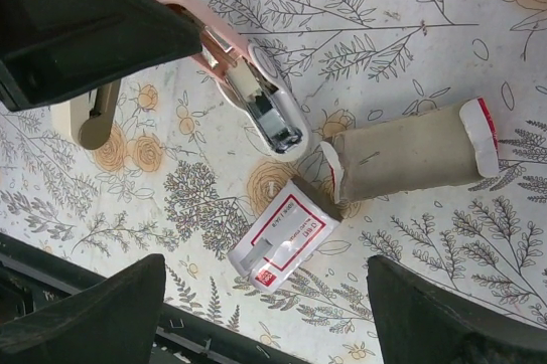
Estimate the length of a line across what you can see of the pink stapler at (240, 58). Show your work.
Physical span ≈ 2.8 cm
Edge pixels: (215, 79), (257, 46)
Span in the image = √((257 - 215)² + (79 - 46)²) = 53 px
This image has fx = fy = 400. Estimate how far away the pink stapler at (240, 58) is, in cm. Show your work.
Distance from the camera = focal length · physical span / span in the image = 400 · 2.8 / 53 = 21.1 cm
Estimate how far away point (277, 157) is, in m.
0.234
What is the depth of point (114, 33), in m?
0.163
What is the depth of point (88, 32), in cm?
15.9
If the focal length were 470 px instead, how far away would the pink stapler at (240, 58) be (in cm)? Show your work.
Distance from the camera = focal length · physical span / span in the image = 470 · 2.8 / 53 = 24.8 cm
